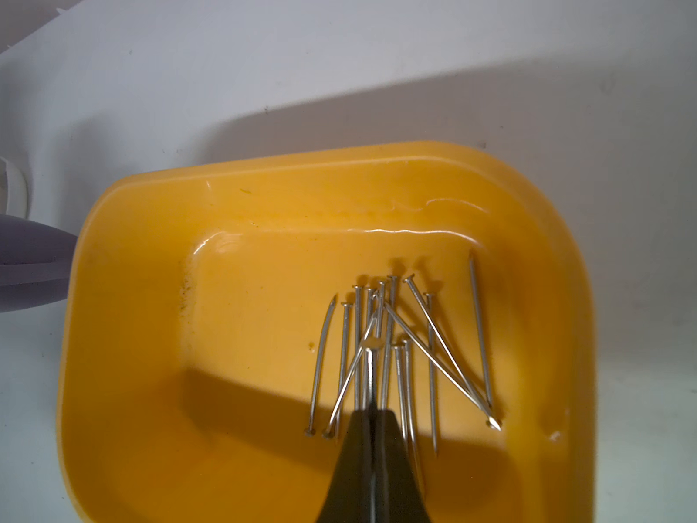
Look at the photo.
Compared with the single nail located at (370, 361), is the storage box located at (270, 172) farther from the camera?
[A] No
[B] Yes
[A] No
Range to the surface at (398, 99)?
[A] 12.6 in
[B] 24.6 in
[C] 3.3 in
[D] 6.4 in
[D] 6.4 in
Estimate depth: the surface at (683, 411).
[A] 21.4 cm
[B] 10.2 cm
[B] 10.2 cm
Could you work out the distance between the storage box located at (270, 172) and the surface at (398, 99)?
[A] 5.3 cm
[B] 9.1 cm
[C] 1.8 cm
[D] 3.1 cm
[B] 9.1 cm
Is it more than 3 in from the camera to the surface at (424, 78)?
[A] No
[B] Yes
[B] Yes
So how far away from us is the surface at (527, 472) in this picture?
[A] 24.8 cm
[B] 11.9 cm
[B] 11.9 cm
